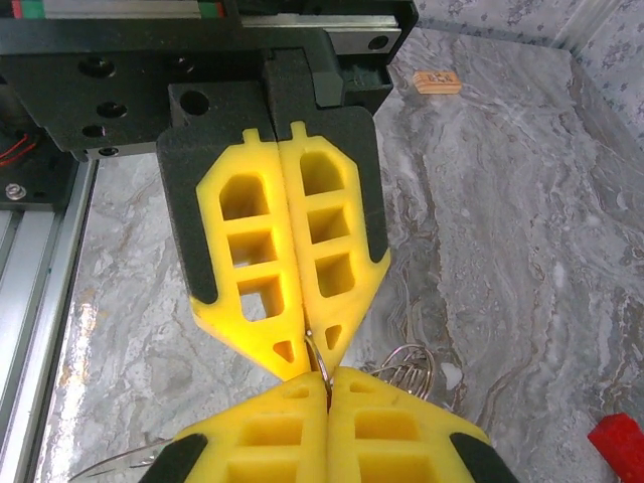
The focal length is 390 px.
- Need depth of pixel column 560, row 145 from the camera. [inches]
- Approx. 20.9 in
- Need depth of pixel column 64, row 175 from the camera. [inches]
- Approx. 13.1 in
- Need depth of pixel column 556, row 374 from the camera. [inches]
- Approx. 13.5 in
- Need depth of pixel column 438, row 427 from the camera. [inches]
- Approx. 2.5 in
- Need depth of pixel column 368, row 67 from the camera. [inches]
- Approx. 5.0 in
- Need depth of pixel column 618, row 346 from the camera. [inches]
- Approx. 14.8 in
